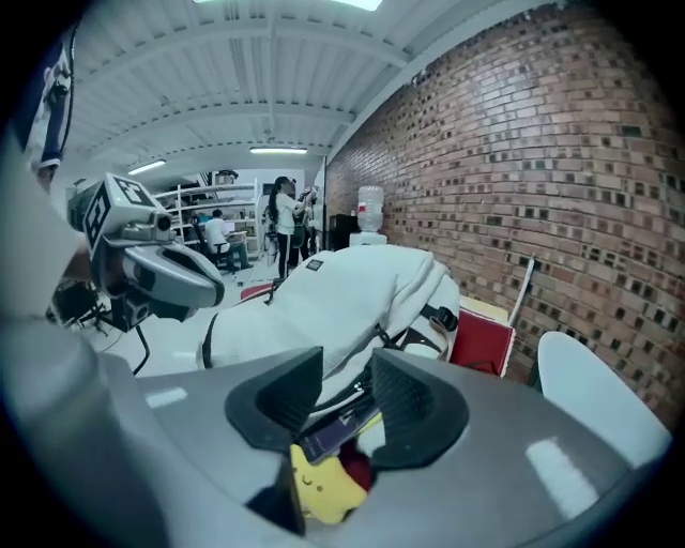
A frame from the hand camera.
In camera coordinates, the spot at 379,169 has a depth of 5.4 ft.
In camera coordinates, the spot at 346,178 has a depth of 8.6 ft.
In camera coordinates, the spot at 487,227 has a depth of 2.4 ft.
In camera coordinates, the spot at 368,355 has a depth of 0.6 ft.
